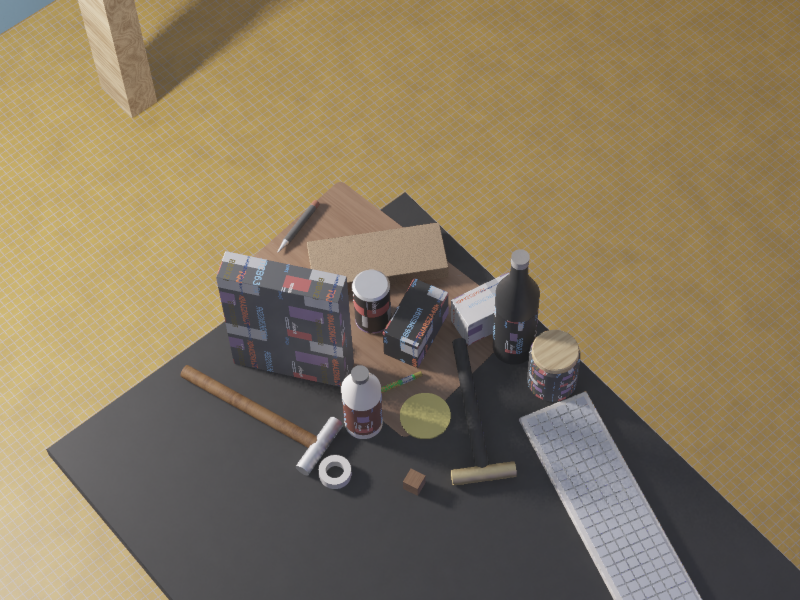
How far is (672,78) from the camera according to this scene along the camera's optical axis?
14.805 ft

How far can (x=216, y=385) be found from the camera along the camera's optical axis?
3.086m

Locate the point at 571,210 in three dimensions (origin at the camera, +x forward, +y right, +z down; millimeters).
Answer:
(4310, 423, -221)

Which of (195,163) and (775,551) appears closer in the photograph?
(775,551)

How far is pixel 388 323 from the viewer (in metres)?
3.082

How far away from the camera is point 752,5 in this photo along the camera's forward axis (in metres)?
4.632

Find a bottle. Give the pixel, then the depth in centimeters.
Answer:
[516, 312], 296.7 centimeters

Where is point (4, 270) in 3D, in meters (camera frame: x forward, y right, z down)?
(4.251, -0.961, -0.072)

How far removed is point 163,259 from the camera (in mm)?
4259

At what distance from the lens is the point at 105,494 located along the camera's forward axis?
9.877 ft

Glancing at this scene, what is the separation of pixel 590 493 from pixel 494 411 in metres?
0.230

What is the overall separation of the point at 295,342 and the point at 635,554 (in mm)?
678

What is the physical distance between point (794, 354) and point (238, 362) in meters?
1.549

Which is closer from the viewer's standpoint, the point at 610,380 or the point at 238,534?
the point at 238,534

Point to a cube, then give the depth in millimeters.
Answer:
(414,482), 2980 millimeters

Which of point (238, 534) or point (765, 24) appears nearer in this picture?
point (238, 534)

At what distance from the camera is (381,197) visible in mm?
4340

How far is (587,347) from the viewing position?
13.489ft

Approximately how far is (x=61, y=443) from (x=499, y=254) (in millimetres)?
1494
